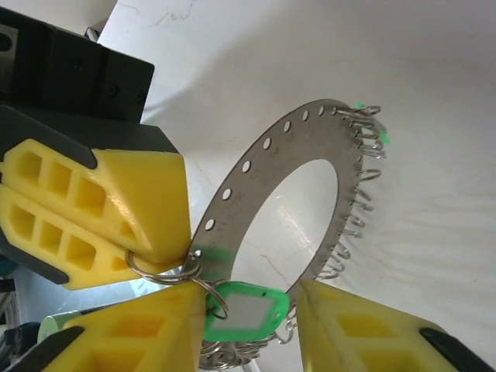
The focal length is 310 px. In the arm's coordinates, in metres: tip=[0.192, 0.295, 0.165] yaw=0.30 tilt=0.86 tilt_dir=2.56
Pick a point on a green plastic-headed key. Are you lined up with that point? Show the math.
Green plastic-headed key: at (247, 313)
Going straight down, the gripper lands at: (379, 261)
Error right in the picture ≈ -0.012 m
Error up in the picture ≈ -0.010 m
Picture right, in the arm's axes = (cos(yaw), sin(yaw)) = (cos(0.30), sin(0.30)) = (0.955, 0.296)
Picture up, in the arm's axes = (-sin(yaw), cos(yaw)) = (-0.296, 0.955)
Move = error right × picture right + error up × picture up = -0.012 × (0.955, 0.296) + (-0.010) × (-0.296, 0.955) = (-0.009, -0.013) m
Goal = tip + move = (0.192, 0.295) + (-0.009, -0.013) = (0.183, 0.282) m
Length of the move = √((-0.009)² + (-0.013)²) = 0.016 m
Lined up (within 0.02 m)? 0.016 < 0.02, so yes
